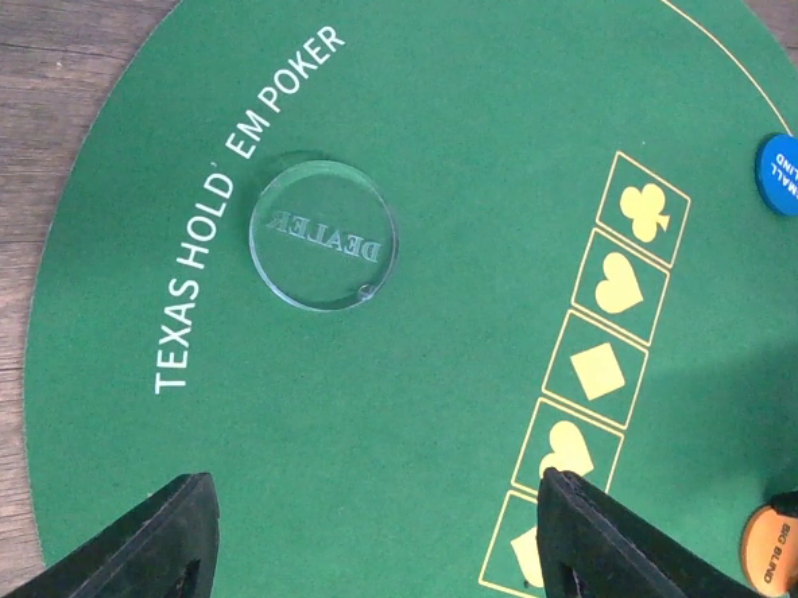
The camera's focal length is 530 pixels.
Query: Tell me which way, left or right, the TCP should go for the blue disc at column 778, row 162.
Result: Right for the blue disc at column 778, row 162.
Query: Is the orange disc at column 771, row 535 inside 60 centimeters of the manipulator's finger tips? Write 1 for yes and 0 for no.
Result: 1
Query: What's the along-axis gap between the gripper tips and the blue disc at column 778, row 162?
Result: Looks like 24.9 centimeters.
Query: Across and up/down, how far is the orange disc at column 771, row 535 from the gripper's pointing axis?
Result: It's 22.2 centimeters to the right and 16.6 centimeters down.
